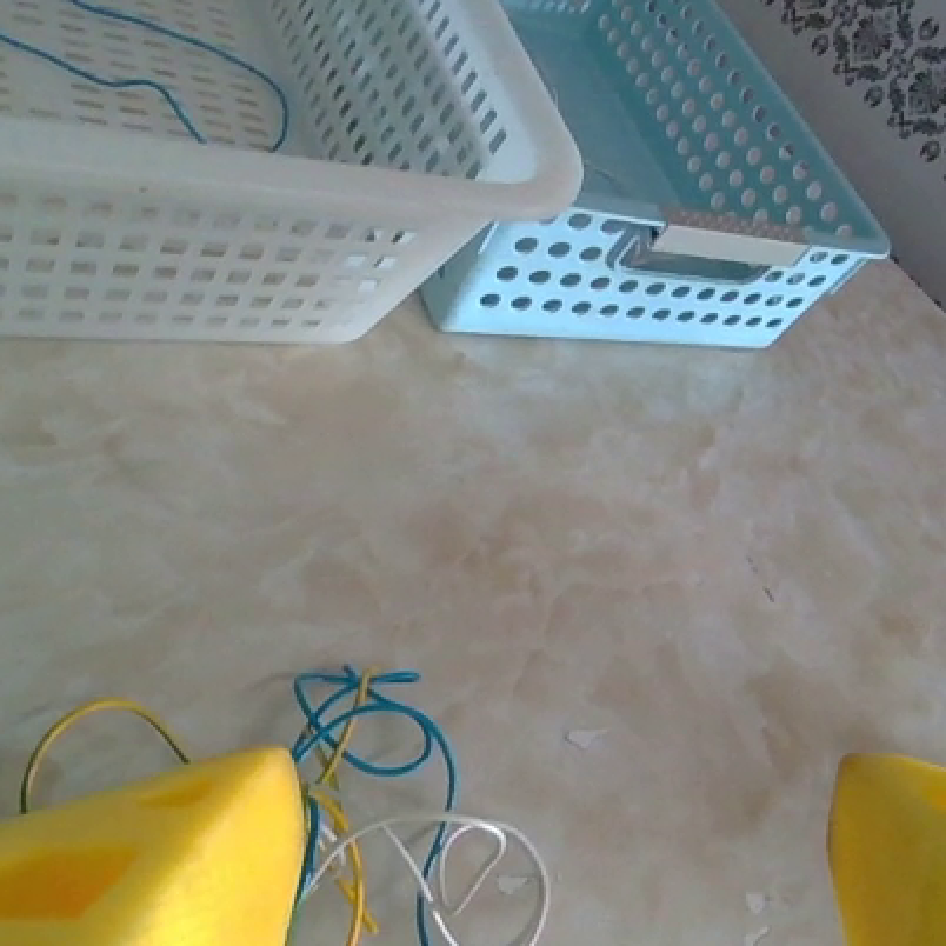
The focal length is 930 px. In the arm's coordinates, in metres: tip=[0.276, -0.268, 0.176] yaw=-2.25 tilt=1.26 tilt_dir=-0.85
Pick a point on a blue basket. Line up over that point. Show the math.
Blue basket: at (711, 222)
Going straight down, the gripper lands: below the image
Offset right in the image ≈ 0.095 m
Offset up in the image ≈ 0.267 m
Image right, in the arm's axes = (cos(yaw), sin(yaw)) = (cos(-2.25), sin(-2.25)) = (-0.628, -0.778)
Image up, in the arm's axes = (-sin(yaw), cos(yaw)) = (0.778, -0.628)
Move = offset right × image right + offset up × image up = 0.095 × (-0.628, -0.778) + 0.267 × (0.778, -0.628) = (0.148, -0.242) m
Goal = tip + move = (0.276, -0.268) + (0.148, -0.242) = (0.424, -0.510) m
Distance to move = √(0.148² + (-0.242)²) = 0.284 m
Lined up already (within 0.02 m)? 0.284 ≥ 0.02, so no
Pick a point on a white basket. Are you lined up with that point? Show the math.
White basket: at (410, 97)
Going straight down, the gripper lands: below the image
Offset right in the image ≈ -0.022 m
Offset up in the image ≈ 0.290 m
Image right, in the arm's axes = (cos(yaw), sin(yaw)) = (cos(-2.25), sin(-2.25)) = (-0.628, -0.778)
Image up, in the arm's axes = (-sin(yaw), cos(yaw)) = (0.778, -0.628)
Move = offset right × image right + offset up × image up = -0.022 × (-0.628, -0.778) + 0.290 × (0.778, -0.628) = (0.239, -0.165) m
Goal = tip + move = (0.276, -0.268) + (0.239, -0.165) = (0.515, -0.433) m
Distance to move = √(0.239² + (-0.165)²) = 0.290 m
Lined up (within 0.02 m)? 0.290 ≥ 0.02, so no
